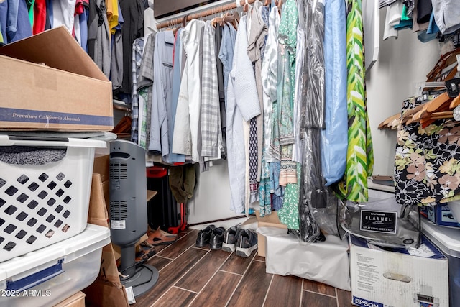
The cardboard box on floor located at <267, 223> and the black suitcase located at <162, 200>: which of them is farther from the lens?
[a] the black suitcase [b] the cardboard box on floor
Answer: a
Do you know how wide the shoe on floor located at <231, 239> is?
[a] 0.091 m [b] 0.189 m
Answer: a
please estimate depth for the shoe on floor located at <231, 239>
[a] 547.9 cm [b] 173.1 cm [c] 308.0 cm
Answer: b
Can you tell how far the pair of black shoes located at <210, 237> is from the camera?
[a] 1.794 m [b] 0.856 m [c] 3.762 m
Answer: a
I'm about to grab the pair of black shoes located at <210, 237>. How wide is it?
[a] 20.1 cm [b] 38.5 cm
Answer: a
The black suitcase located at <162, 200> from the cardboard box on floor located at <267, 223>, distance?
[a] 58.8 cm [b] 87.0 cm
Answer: b
